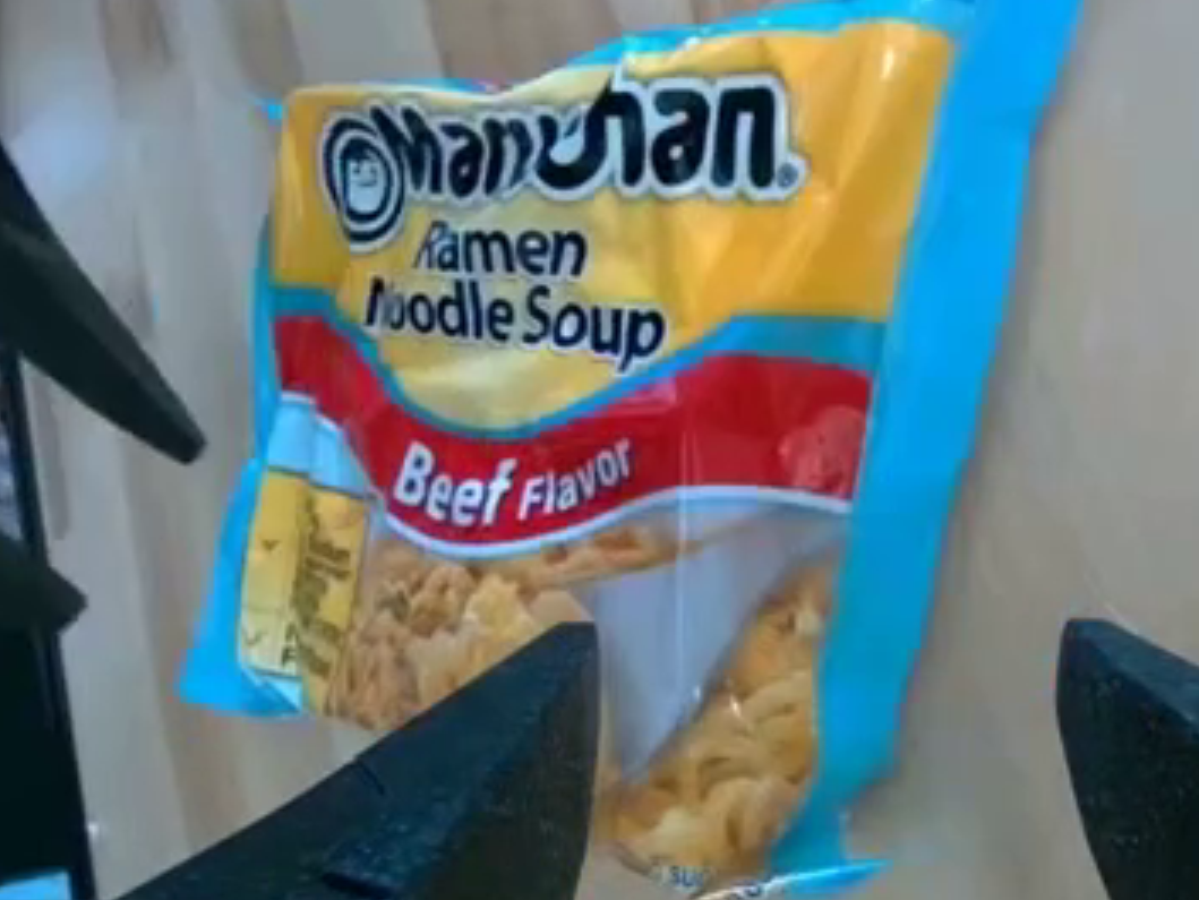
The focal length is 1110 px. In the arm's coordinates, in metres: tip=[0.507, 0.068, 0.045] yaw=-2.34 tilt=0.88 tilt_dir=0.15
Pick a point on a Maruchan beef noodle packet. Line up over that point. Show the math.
Maruchan beef noodle packet: pixel (606, 429)
Spot straight below the gripper: (1034, 678)
Offset right in the image ~ -0.038 m
Offset up in the image ~ 0.031 m
Image right, in the arm's axes = (cos(yaw), sin(yaw)) = (cos(-2.34), sin(-2.34)) = (-0.696, -0.718)
Image up, in the arm's axes = (-sin(yaw), cos(yaw)) = (0.718, -0.696)
Move = offset right * image right + offset up * image up = -0.038 * (-0.696, -0.718) + 0.031 * (0.718, -0.696) = (0.049, 0.006) m
Goal = tip + move = (0.507, 0.068) + (0.049, 0.006) = (0.556, 0.074) m
Distance to move = sqrt(0.049**2 + 0.006**2) = 0.049 m
Lined up before moving (within 0.02 m)? 0.049 >= 0.02, so no
